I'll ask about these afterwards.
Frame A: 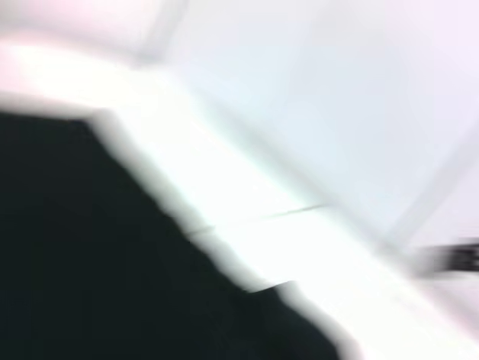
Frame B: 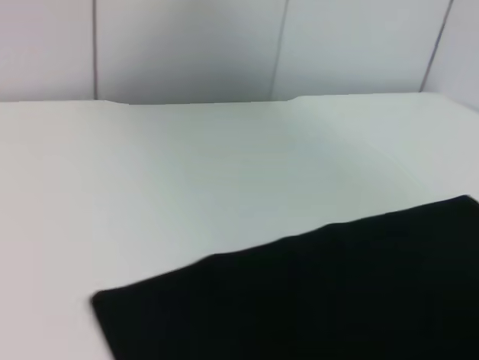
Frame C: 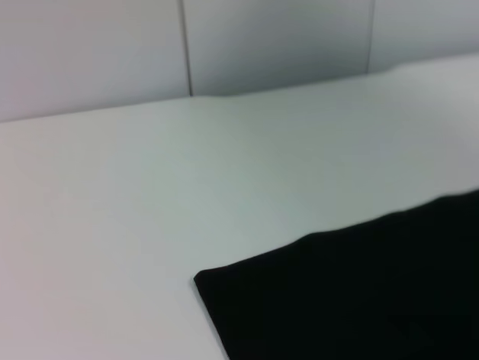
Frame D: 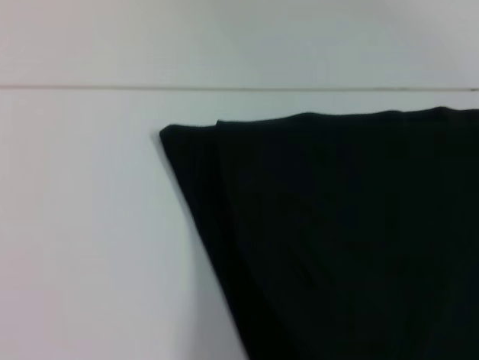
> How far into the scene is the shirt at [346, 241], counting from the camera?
29.0 cm
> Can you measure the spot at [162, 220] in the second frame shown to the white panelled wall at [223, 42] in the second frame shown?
42.1 cm
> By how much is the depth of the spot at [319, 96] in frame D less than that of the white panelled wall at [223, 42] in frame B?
41.9 cm
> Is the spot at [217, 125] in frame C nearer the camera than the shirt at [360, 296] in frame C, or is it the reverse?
the shirt at [360, 296] in frame C
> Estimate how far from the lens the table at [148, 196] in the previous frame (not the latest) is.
51.3 cm
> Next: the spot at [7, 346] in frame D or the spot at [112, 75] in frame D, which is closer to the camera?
the spot at [7, 346] in frame D
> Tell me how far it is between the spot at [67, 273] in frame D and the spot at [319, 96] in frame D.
25.5 cm
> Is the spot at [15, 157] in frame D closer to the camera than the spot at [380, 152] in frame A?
yes
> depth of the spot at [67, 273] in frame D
21.8 cm
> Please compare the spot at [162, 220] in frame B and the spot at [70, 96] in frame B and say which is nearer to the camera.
the spot at [162, 220] in frame B
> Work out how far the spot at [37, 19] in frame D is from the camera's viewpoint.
33.1 cm
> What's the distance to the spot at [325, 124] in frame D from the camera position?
36.4 cm
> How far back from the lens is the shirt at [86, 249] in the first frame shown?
49.7 cm
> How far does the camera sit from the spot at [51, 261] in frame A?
45.7 cm
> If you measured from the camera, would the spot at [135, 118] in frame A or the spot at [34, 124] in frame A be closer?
the spot at [34, 124] in frame A
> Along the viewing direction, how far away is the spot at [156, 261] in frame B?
44.5 cm
